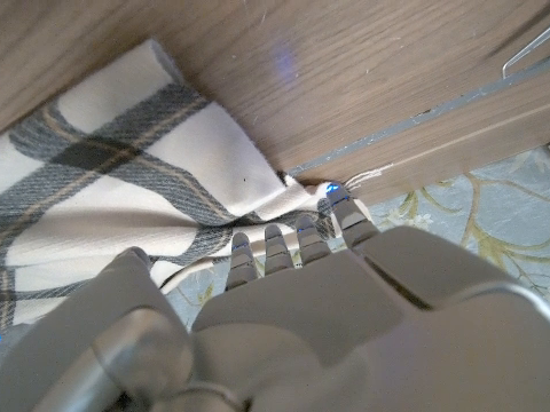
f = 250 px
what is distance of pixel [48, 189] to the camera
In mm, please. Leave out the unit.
174
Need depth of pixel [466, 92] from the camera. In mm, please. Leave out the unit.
245
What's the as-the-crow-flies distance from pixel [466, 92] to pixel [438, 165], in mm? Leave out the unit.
180
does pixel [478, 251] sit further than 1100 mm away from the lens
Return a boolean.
false
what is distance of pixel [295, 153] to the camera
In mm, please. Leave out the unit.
252
